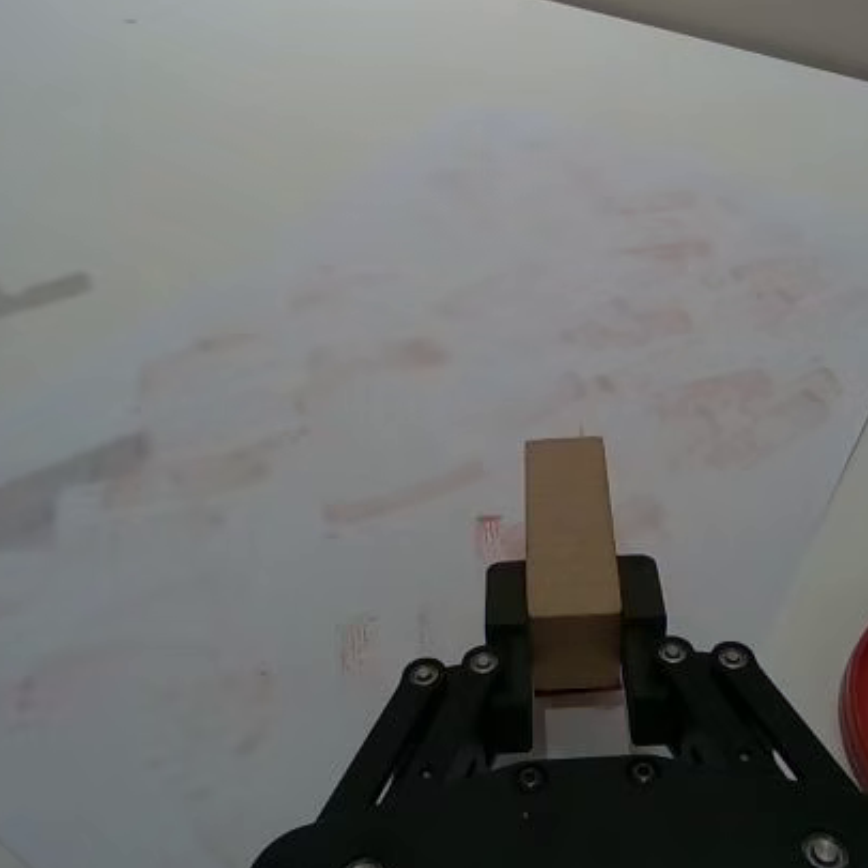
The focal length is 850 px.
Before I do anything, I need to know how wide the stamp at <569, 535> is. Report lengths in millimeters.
Around 19 mm across.
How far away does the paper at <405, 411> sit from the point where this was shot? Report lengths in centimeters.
Its depth is about 25.0 cm.
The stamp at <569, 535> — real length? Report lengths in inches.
2.1 in or so.
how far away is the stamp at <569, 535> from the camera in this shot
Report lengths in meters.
I'd say 0.175 m.
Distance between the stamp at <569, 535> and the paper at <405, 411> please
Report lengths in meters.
They're about 0.091 m apart.
